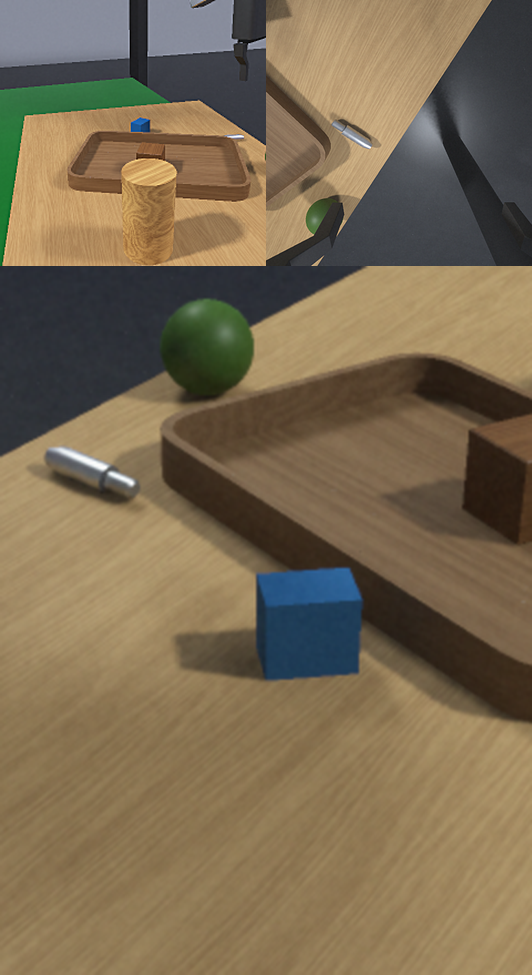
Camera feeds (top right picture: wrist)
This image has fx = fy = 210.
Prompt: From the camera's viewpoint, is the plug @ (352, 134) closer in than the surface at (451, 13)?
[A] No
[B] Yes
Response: [A] No

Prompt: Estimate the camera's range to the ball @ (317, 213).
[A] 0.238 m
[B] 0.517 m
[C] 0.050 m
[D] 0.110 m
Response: [A] 0.238 m

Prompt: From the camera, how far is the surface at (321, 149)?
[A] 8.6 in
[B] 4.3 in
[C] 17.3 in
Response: [A] 8.6 in

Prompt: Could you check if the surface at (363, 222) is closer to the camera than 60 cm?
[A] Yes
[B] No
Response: [B] No

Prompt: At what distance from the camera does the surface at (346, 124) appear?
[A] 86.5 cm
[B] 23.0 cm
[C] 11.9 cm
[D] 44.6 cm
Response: [B] 23.0 cm

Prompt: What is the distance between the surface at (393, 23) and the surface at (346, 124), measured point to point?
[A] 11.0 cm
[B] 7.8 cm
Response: [A] 11.0 cm

